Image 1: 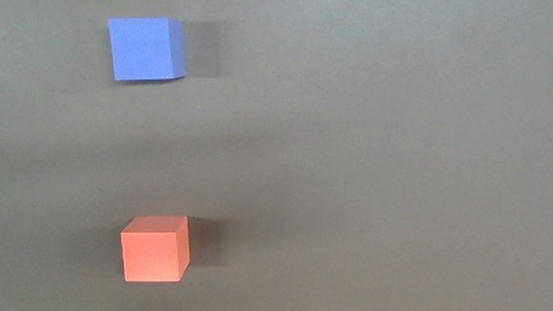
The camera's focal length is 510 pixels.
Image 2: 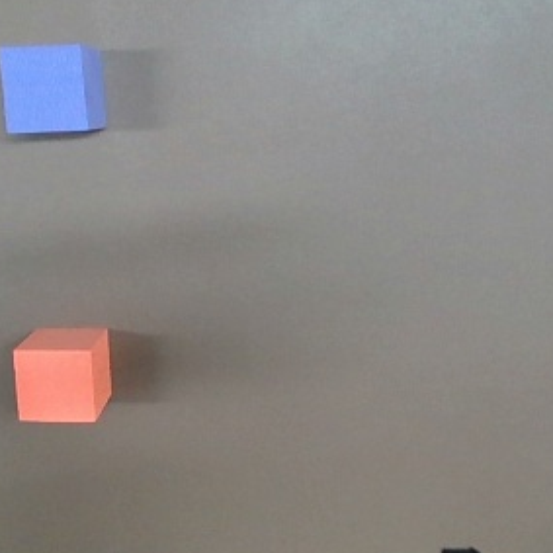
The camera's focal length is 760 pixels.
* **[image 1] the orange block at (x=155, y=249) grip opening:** 3.0 in.
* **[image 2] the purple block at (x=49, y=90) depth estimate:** 21.1 in.
